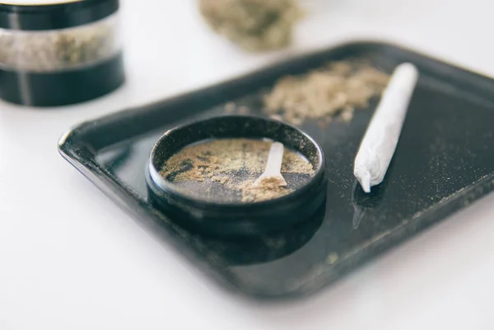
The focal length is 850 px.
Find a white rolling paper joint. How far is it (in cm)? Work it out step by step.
Location: (384, 127)
Edge pixels: (363, 188), (409, 64)
Span in pixels = √((409 - 363)² + (188 - 64)²) = 132 px
Actual span ≈ 4.6 cm
Distance from the camera = focal length × actual span / span in pixels = 850 × 4.6 / 132 = 29.6 cm
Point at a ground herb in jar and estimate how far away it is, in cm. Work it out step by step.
Location: (233, 170)
Edge pixels: (162, 168), (312, 173)
Span in pixels = √((312 - 162)² + (173 - 168)²) = 150 px
Actual span ≈ 5.0 cm
Distance from the camera = focal length × actual span / span in pixels = 850 × 5.0 / 150 = 28.3 cm
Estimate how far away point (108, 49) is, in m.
0.347
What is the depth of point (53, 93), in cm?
33.9
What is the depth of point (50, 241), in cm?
26.4
